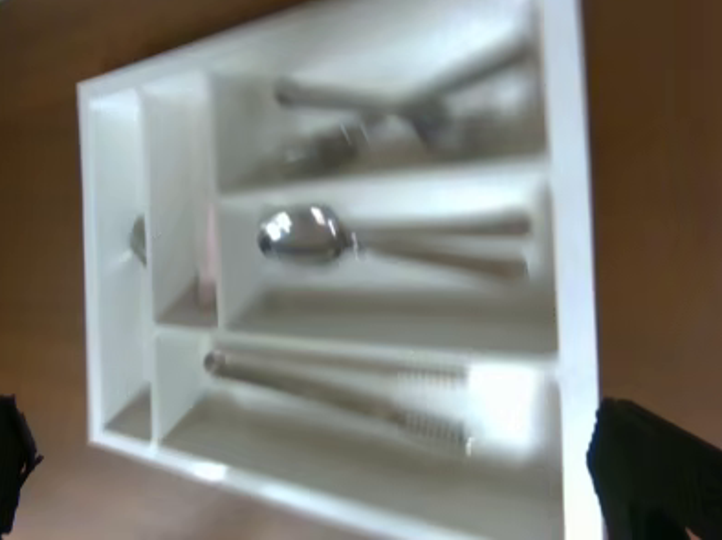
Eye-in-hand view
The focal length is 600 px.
<question>In the wrist cam, what up/down offset separates the end effector's pointing axis from the utensil at (433,429)?</question>
<answer>0.218 m down</answer>
<question>From the wrist camera view, how far is the spoon at (303,237) from the fingertips?</question>
<answer>0.331 m</answer>
<question>How far do I need to slide sideways to line up with the utensil at (433,429)?</question>
<answer>0.082 m to the right</answer>
<question>how far till the fingertips are even with the utensil at (433,429)</question>
<answer>0.218 m</answer>
